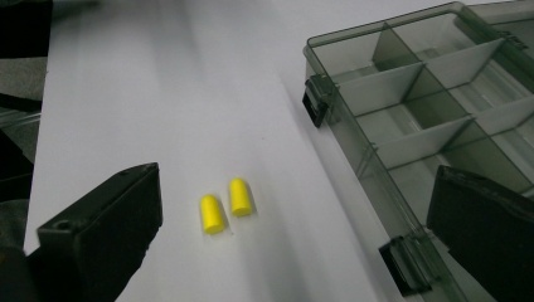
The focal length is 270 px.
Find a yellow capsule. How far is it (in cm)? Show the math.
Location: (212, 215)
Edge pixels: (209, 195), (214, 233)
Apparent span = √((214 - 209)² + (233 - 195)²) = 38 px
Physical span ≈ 2.5 cm
Distance from the camera = focal length × physical span / apparent span = 270 × 2.5 / 38 = 17.8 cm
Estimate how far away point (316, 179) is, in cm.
18.8
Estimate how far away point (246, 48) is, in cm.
26.2
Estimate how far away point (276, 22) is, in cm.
27.8
